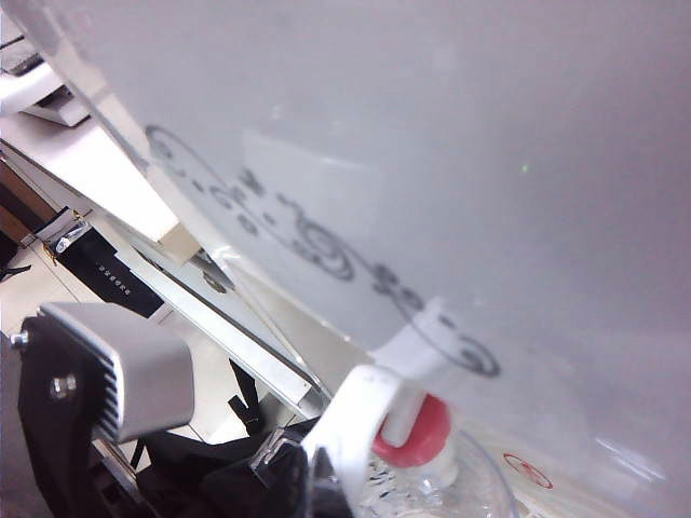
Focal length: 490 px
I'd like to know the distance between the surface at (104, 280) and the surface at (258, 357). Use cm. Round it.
A string stretched from the surface at (104, 280) to the surface at (258, 357) would measure 111 cm.
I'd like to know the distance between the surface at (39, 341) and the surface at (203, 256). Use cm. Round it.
A string stretched from the surface at (39, 341) to the surface at (203, 256) would measure 20 cm.
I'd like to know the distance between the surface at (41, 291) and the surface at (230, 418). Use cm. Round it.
A string stretched from the surface at (41, 291) to the surface at (230, 418) would measure 119 cm.
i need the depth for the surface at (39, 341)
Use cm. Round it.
The distance between the lens and the surface at (39, 341) is 13 cm.
